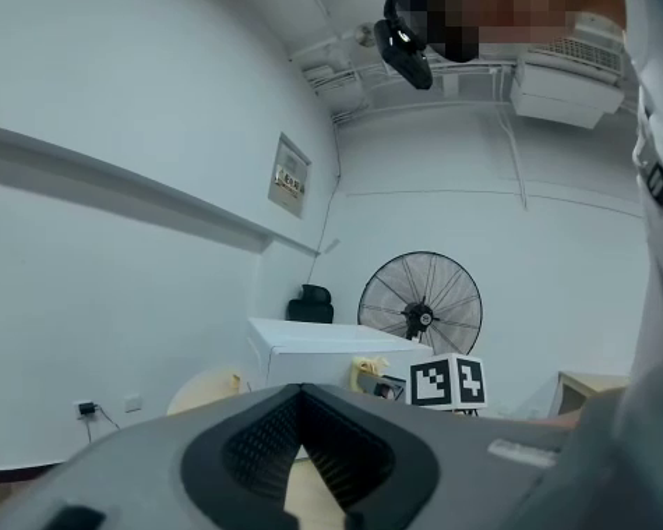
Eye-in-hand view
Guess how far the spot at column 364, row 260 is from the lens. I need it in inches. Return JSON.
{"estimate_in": 77.4}
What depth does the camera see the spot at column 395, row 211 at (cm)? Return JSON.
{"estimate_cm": 193.5}
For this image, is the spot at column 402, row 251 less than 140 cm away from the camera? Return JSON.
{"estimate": false}
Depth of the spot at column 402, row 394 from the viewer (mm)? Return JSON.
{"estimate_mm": 253}
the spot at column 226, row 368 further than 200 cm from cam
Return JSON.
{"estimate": false}
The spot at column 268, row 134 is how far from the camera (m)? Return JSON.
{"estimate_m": 1.290}
